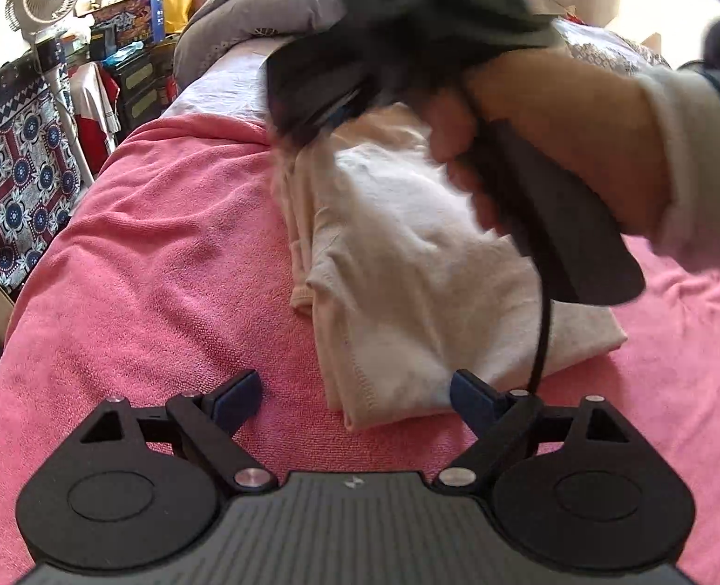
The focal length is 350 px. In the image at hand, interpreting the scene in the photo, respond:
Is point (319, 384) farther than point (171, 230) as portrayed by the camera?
No

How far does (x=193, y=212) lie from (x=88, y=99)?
1310mm

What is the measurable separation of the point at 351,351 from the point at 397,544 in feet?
0.386

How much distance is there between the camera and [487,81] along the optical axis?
10.6 centimetres

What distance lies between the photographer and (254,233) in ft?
0.728

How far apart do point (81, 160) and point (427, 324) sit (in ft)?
4.622

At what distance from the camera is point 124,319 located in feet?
0.519

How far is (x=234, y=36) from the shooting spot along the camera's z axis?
0.609m

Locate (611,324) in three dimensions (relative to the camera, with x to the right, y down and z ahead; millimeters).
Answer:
(158, 20, 177)

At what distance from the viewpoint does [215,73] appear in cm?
48.7

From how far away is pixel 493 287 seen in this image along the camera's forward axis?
0.187 metres

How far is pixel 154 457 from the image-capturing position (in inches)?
2.35

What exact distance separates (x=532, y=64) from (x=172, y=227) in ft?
0.729

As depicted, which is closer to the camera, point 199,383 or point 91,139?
point 199,383

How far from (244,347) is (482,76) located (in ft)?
0.525

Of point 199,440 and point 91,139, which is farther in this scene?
point 91,139

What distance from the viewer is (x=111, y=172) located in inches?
10.03

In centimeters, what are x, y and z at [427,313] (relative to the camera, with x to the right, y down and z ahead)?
(3.5, 1.1, 17.6)

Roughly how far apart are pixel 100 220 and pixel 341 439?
0.220 m

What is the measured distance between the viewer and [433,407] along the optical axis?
0.150m

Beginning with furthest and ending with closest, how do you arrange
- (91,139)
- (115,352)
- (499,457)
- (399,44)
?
(91,139), (115,352), (399,44), (499,457)

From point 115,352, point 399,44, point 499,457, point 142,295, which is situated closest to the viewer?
point 499,457

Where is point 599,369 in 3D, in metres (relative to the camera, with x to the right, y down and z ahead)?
(0.158, 0.050, 0.187)
